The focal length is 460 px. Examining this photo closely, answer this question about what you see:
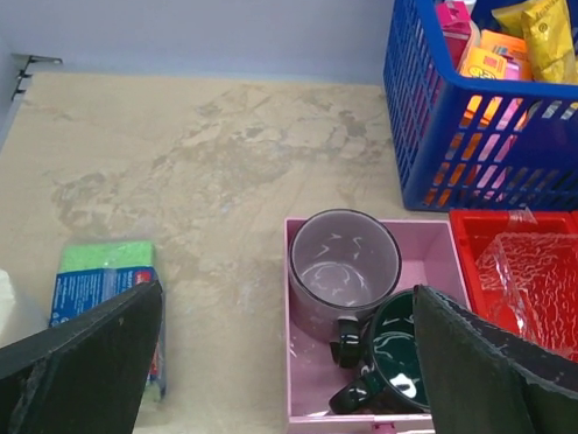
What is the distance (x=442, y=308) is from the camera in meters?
0.116

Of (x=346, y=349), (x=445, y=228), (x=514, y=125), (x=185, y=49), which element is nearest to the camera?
(x=346, y=349)

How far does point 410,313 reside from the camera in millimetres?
370

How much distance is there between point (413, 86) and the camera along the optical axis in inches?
17.66

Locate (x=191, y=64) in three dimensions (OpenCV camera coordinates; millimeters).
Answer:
(-130, -203, 614)

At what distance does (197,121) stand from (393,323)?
0.332 metres

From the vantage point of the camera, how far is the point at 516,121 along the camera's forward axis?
36.2 cm

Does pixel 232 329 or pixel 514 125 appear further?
pixel 232 329

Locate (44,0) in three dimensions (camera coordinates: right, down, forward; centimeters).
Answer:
(-28.8, -25.6, 54.7)

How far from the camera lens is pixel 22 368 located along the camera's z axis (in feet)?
0.263

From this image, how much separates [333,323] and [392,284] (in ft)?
0.178

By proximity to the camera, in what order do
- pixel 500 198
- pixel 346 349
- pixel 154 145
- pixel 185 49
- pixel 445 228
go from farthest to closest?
pixel 185 49 → pixel 154 145 → pixel 500 198 → pixel 445 228 → pixel 346 349

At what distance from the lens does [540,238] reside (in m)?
0.369

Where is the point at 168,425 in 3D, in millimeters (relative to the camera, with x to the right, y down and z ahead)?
(-95, 165, 362)

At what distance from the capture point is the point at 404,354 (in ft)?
1.263

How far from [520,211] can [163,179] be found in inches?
14.23

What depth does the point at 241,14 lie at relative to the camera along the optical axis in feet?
1.859

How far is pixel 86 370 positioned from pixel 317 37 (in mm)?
569

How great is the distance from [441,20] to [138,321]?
0.414 metres

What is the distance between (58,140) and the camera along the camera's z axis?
52.0 cm

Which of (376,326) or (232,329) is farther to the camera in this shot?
(232,329)

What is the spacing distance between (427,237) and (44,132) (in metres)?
0.435

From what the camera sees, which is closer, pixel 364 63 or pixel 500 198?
pixel 500 198
